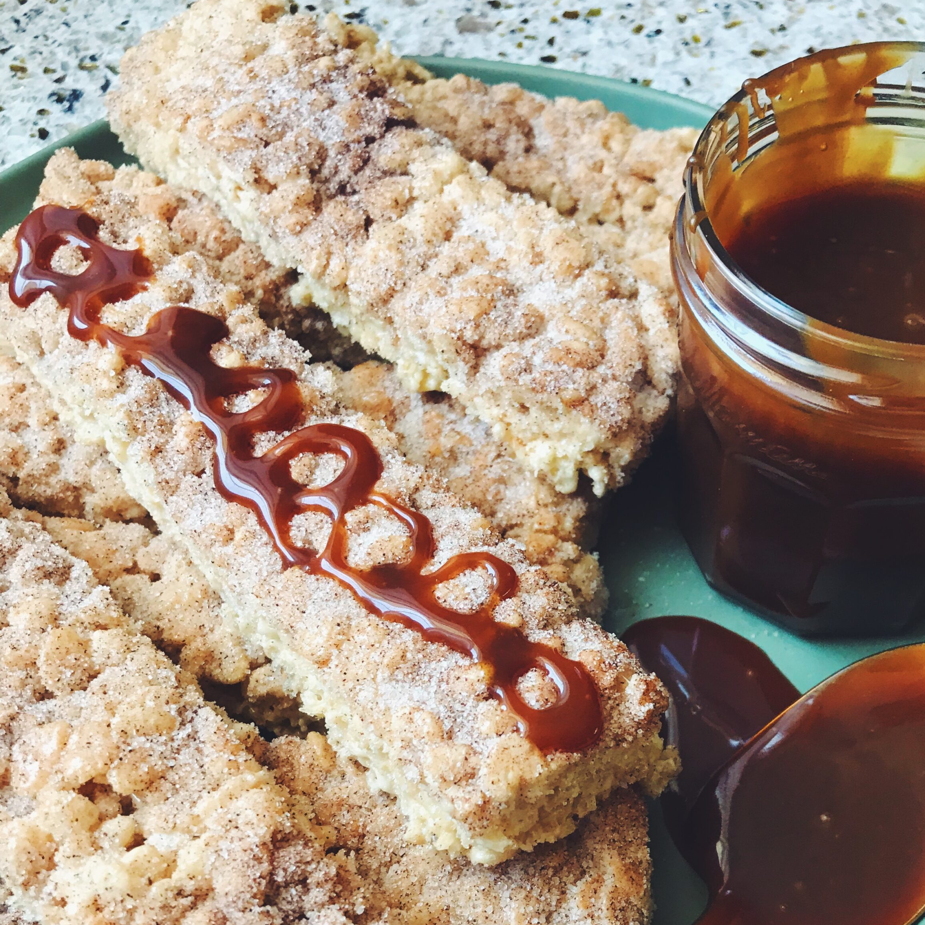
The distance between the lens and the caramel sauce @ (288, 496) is 25.9 centimeters.
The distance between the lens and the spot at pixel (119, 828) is 23.7 centimeters.
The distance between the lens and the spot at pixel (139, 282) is 27.9 centimeters.
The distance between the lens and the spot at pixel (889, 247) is 26.5 centimeters.
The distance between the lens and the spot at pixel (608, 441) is 27.3 centimeters.
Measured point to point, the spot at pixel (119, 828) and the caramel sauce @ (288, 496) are 5.7 centimeters apart.
